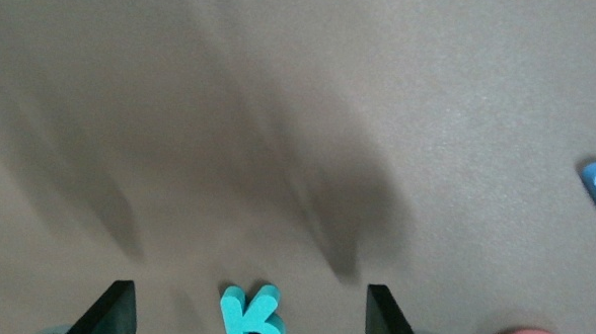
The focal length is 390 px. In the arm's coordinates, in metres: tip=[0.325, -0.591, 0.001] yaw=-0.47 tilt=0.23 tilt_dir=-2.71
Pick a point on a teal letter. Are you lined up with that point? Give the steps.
Teal letter: pixel (251, 323)
Where the gripper would land: (254, 295)
Gap right in the picture ≈ -0.002 m
Gap up in the picture ≈ -0.013 m
Picture right, in the arm's axes = (cos(yaw), sin(yaw)) = (cos(-0.47), sin(-0.47)) = (0.892, -0.453)
Picture up, in the arm's axes = (-sin(yaw), cos(yaw)) = (0.453, 0.892)
Move = gap right * picture right + gap up * picture up = -0.002 * (0.892, -0.453) + (-0.013) * (0.453, 0.892) = (-0.008, -0.011) m
New position = tip + move = (0.325, -0.591) + (-0.008, -0.011) = (0.317, -0.602) m
Length of the move = sqrt((-0.008)^2 + (-0.011)^2) = 0.014 m
Lined up (within 0.02 m)? 0.014 < 0.02, so yes
